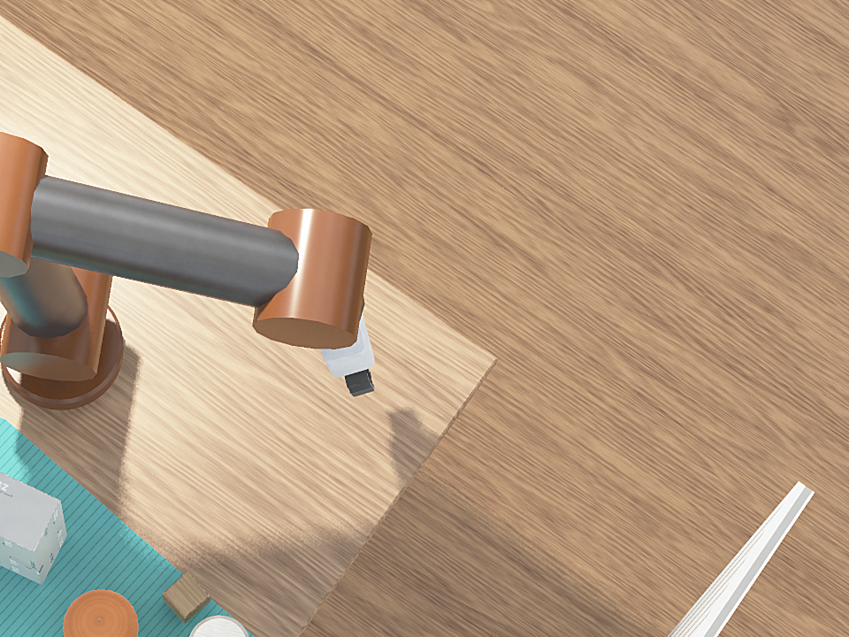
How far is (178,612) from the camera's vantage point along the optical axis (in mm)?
3331

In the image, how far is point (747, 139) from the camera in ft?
14.21

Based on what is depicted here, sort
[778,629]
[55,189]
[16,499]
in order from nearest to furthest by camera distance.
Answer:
[55,189] < [16,499] < [778,629]

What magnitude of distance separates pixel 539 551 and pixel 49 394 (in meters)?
0.98

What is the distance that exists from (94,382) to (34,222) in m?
0.49

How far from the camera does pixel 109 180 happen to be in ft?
11.44

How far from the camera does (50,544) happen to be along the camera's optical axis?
10.758 ft

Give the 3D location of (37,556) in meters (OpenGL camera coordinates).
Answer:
(-0.403, -0.248, -3.224)

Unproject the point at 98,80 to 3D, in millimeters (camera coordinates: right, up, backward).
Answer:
(-451, 329, -4284)

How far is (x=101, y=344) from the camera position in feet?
10.78

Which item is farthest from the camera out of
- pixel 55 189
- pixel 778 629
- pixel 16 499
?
pixel 778 629

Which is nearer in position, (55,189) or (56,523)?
(55,189)

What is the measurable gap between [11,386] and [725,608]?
0.83 metres

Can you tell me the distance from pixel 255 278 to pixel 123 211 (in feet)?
0.49

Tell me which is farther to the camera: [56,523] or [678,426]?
[678,426]

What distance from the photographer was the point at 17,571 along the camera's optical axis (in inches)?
131.55

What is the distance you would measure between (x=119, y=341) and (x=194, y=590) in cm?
29.1

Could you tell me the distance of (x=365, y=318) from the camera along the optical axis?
11.366 feet

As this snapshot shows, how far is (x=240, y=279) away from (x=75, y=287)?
0.26 metres

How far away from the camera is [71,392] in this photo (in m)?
3.38

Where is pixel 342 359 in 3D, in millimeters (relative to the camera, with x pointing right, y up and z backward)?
(-85, -43, -3199)

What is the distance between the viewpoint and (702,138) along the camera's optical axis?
14.192ft

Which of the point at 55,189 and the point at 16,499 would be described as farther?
the point at 16,499
